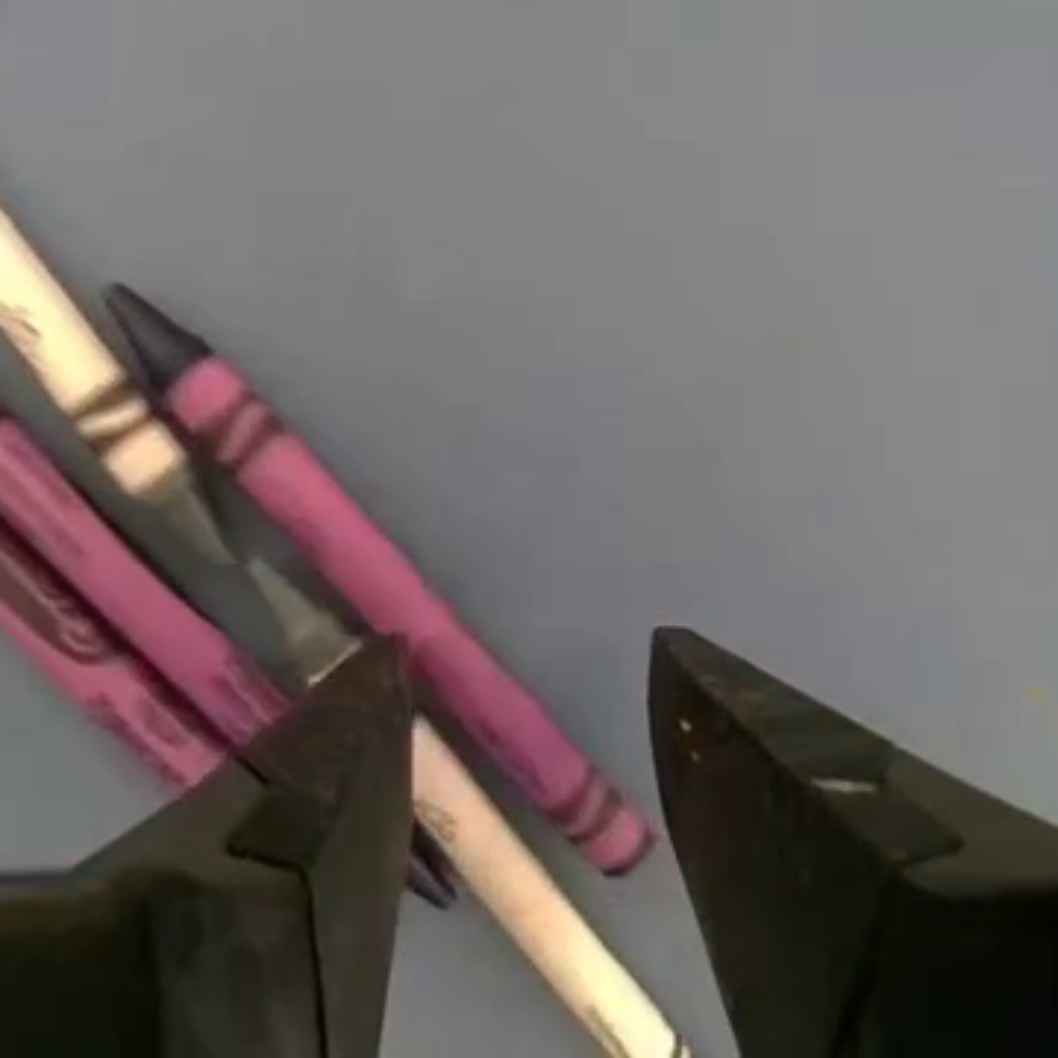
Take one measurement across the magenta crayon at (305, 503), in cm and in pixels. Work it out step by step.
Physical span ≈ 9.3 cm
Endpoints: (109, 290), (636, 863)
Span in the image = √((636 − 109)² + (863 − 290)²) = 778 px
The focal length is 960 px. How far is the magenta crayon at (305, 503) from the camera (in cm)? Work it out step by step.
Depth = focal length × physical span / span in the image = 960 × 9.3 / 778 = 11.5 cm
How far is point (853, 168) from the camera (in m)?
0.12
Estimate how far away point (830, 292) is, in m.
0.12
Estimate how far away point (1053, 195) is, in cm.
11.9
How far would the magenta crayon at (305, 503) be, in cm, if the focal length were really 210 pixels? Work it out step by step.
Depth = focal length × physical span / span in the image = 210 × 9.3 / 778 = 2.5 cm
